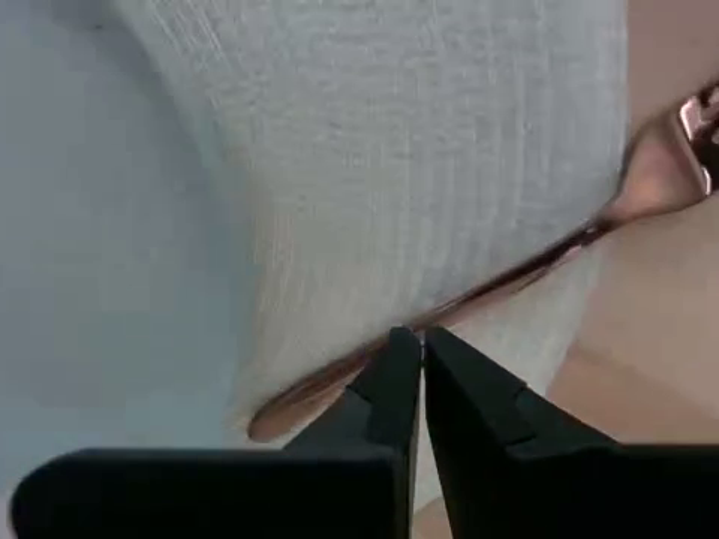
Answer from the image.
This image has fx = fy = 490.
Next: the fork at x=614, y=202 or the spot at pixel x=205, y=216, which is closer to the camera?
Going with the fork at x=614, y=202.

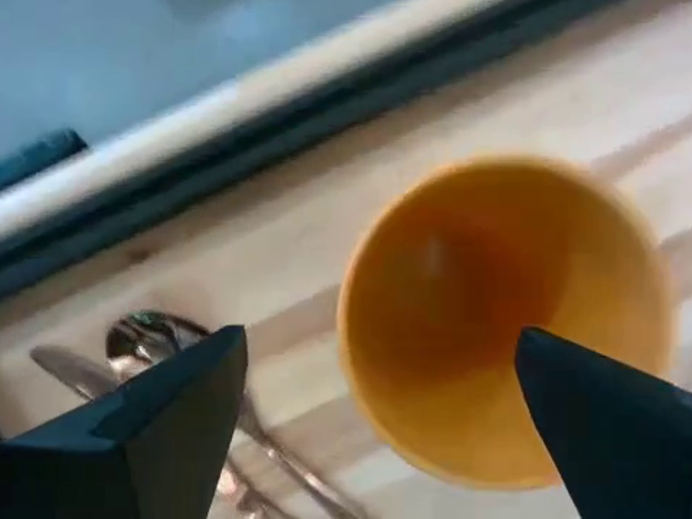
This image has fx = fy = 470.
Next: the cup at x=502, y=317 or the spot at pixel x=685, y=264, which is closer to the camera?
Going with the cup at x=502, y=317.

